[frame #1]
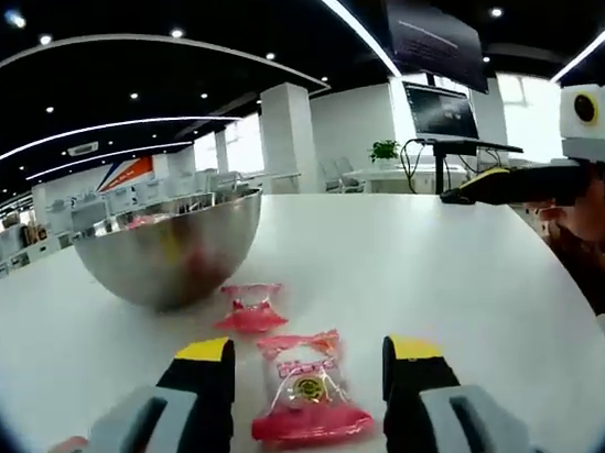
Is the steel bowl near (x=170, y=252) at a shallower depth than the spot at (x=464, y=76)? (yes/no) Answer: yes
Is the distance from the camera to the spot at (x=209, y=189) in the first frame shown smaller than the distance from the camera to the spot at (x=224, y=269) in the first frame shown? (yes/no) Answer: no
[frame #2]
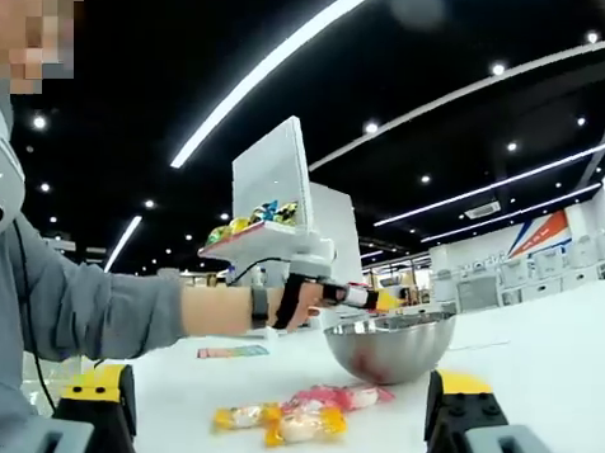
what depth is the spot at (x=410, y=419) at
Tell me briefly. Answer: The spot at (x=410, y=419) is at a depth of 7.7 inches.
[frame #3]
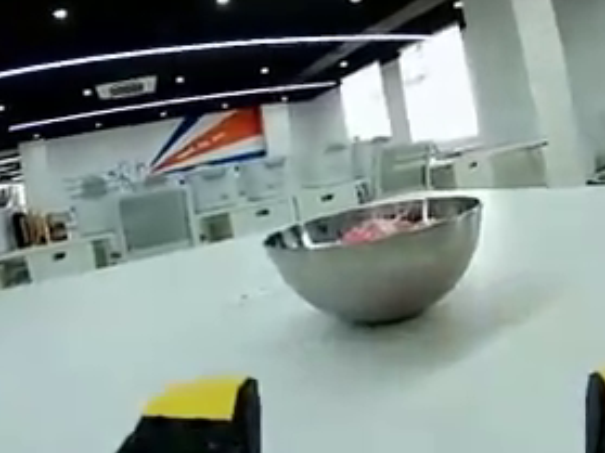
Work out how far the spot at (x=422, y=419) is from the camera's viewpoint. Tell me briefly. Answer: The depth of the spot at (x=422, y=419) is 9.4 inches.
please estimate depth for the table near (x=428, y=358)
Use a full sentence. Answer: The picture puts the table near (x=428, y=358) at a depth of 12.3 inches.
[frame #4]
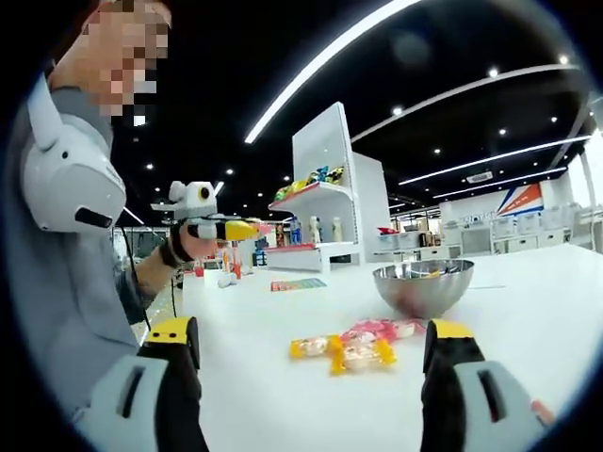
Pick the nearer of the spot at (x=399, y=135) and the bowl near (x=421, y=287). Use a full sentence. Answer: Checking the spot at (x=399, y=135) against the bowl near (x=421, y=287), the one with less depth is the bowl near (x=421, y=287).
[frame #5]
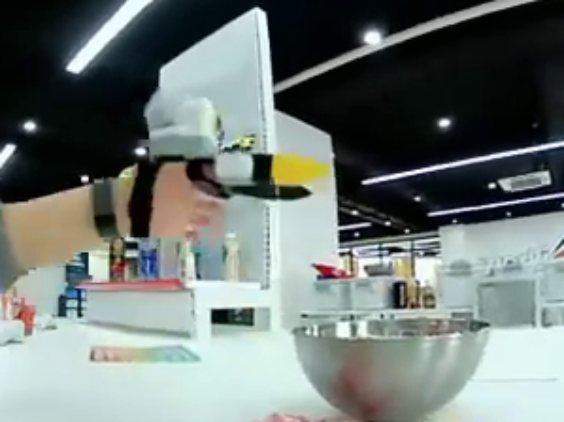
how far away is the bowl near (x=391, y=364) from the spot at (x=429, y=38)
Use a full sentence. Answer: The segment joining the spot at (x=429, y=38) and the bowl near (x=391, y=364) has a length of 137.8 inches.
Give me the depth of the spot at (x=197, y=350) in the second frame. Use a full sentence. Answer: The estimated depth of the spot at (x=197, y=350) in the second frame from the camera is 29.7 inches.
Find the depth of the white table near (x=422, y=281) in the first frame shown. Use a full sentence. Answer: From the lens, the white table near (x=422, y=281) in the first frame shown is about 7.4 inches away.
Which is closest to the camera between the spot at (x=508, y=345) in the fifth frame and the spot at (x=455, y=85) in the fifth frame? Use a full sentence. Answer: The spot at (x=508, y=345) in the fifth frame and the spot at (x=455, y=85) in the fifth frame differ in depth, and the closer of them is the spot at (x=508, y=345) in the fifth frame.
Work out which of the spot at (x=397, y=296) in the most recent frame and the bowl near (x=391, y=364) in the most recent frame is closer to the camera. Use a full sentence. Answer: Measured from the camera, the closer of the spot at (x=397, y=296) in the most recent frame and the bowl near (x=391, y=364) in the most recent frame is the bowl near (x=391, y=364) in the most recent frame.
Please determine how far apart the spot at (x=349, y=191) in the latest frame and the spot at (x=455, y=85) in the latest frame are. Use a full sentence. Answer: A straight line from the spot at (x=349, y=191) in the latest frame to the spot at (x=455, y=85) in the latest frame would be 97.1 inches long.
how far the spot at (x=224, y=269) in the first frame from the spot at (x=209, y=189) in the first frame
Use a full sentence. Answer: A straight line from the spot at (x=224, y=269) in the first frame to the spot at (x=209, y=189) in the first frame would be 100.3 inches long.
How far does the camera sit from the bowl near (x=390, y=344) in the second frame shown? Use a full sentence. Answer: The bowl near (x=390, y=344) in the second frame shown is at a depth of 10.6 inches.
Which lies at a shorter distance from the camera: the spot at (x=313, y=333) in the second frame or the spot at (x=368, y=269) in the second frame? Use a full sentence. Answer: In the comparison between the spot at (x=313, y=333) in the second frame and the spot at (x=368, y=269) in the second frame, the closer to the camera is the spot at (x=313, y=333) in the second frame.
